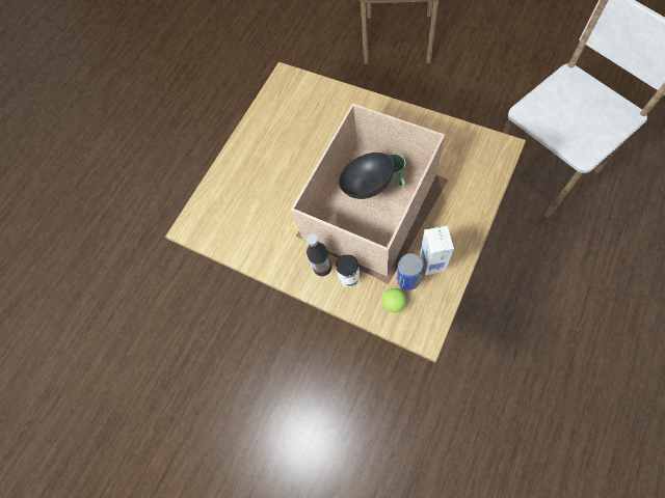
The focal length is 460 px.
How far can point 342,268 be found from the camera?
4.310 feet

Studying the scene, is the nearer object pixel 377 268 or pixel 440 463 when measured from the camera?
pixel 377 268

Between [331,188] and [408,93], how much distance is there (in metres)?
1.441

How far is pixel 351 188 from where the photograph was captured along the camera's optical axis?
4.848 ft

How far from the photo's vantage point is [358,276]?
4.524 feet

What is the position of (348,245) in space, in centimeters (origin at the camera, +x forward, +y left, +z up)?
(132.8, -4.7, 1.1)

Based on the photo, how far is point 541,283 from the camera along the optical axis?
2202 mm

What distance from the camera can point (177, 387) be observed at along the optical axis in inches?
86.52

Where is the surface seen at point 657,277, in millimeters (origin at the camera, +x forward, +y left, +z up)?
(2157, -1533, -135)

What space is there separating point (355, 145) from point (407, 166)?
0.195 meters

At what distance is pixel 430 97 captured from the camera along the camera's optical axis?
2.675m

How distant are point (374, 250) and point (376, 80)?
1821 millimetres

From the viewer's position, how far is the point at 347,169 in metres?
1.490

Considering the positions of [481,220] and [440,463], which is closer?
[481,220]

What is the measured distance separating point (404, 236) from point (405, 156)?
0.288 metres

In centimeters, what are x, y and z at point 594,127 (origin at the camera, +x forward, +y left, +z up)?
(196.8, -113.1, 52.6)

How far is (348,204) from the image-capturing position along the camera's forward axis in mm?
1520

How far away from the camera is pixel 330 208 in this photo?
1.523 meters

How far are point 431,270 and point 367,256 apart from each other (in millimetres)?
202

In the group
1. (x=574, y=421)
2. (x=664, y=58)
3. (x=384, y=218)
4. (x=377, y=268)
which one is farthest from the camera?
(x=574, y=421)

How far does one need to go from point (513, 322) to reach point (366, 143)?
117.8 centimetres

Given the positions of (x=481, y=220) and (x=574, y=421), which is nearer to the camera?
(x=481, y=220)

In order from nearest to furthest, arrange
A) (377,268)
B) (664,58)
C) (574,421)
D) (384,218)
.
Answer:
1. (377,268)
2. (384,218)
3. (664,58)
4. (574,421)
